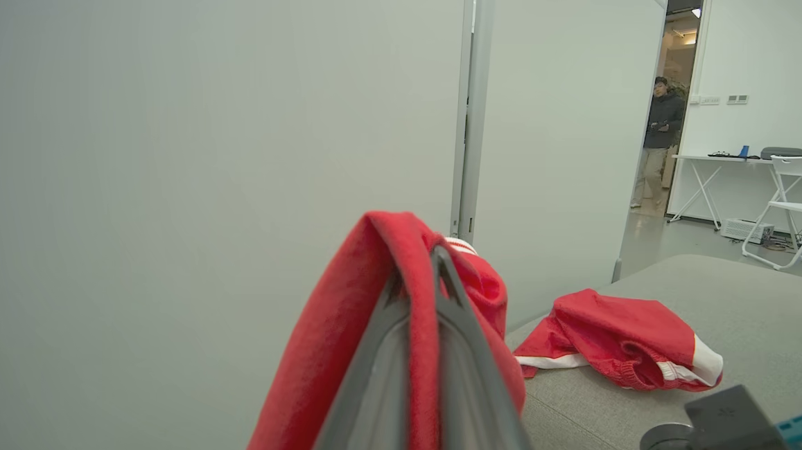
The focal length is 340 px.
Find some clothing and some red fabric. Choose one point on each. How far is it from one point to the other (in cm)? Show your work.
Clothing: pixel (666, 108), depth ≈ 350.7 cm
Red fabric: pixel (389, 241), depth ≈ 8.4 cm
Offset across the image ≈ 301.4 cm
Depth offset = 350.7 − 8.4 = 342.3 cm
Straight-line distance = √(offset across the image² + depth offset²) = √(301.4² + 342.3²) = 456.1 cm
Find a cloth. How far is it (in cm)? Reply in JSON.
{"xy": [623, 334], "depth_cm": 44.9}
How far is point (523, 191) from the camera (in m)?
0.92
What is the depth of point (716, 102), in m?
3.03
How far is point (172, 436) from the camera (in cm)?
49.9
